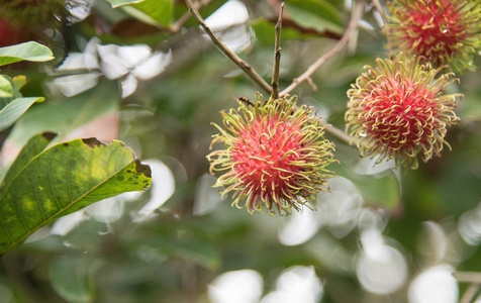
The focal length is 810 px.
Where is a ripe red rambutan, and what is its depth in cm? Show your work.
Pixel: (272, 155)
Edge pixels: (213, 138), (332, 174)
Size in pixels = √((332 - 213)² + (174 - 138)²) = 124 px
True size ≈ 5.6 cm
Distance = focal length × true size / size in pixels = 810 × 5.6 / 124 = 36.6 cm
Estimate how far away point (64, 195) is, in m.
0.355
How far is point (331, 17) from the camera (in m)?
0.461
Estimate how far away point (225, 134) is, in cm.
37.0
